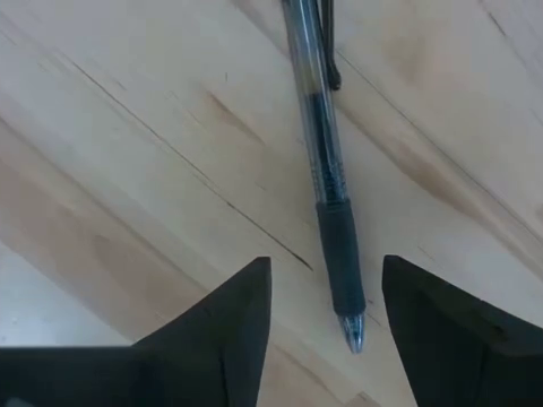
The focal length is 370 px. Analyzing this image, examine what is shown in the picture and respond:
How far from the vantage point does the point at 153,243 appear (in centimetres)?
12.9

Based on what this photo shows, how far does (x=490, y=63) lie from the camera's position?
10.9 centimetres

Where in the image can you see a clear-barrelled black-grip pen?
[322,181]

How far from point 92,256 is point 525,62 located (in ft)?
0.51

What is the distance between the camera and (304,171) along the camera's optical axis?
4.73 inches

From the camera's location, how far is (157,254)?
0.13 metres

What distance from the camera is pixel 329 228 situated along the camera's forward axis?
116 millimetres

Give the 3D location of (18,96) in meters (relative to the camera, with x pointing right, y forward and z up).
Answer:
(-0.082, 0.123, 0.035)

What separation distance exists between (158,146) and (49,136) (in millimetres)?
37

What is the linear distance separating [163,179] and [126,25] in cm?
4.9

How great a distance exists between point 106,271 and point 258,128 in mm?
74

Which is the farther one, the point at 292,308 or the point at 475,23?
the point at 292,308

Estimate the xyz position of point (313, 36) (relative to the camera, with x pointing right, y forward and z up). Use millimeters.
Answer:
(13, 110, 50)

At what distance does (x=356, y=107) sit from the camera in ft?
0.38

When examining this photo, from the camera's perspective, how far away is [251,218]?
125mm

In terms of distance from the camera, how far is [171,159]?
0.403 feet

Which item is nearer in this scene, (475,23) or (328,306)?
(475,23)
